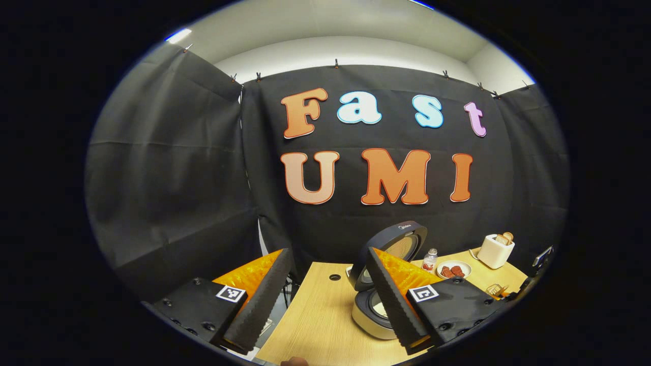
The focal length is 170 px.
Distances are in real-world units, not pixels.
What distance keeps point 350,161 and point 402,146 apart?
0.938ft

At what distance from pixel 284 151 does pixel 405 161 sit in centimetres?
65.6

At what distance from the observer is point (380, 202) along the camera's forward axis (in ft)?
2.603

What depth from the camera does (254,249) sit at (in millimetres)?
842

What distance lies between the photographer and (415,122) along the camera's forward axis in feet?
2.360

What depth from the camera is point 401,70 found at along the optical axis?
694 millimetres

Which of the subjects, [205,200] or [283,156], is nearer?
[205,200]

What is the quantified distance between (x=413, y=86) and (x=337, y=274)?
1.280 m

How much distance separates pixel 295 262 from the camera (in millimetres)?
1060

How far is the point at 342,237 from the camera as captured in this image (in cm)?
87.8

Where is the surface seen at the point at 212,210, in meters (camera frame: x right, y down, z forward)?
(-0.509, 0.128, 0.591)

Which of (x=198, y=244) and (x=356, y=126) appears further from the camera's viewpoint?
(x=356, y=126)

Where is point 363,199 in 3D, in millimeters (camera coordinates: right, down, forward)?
(193, 84, 810)

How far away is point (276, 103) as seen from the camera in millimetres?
841

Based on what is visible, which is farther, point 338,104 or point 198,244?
point 338,104

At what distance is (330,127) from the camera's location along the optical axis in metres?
0.803

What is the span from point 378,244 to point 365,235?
0.567 m
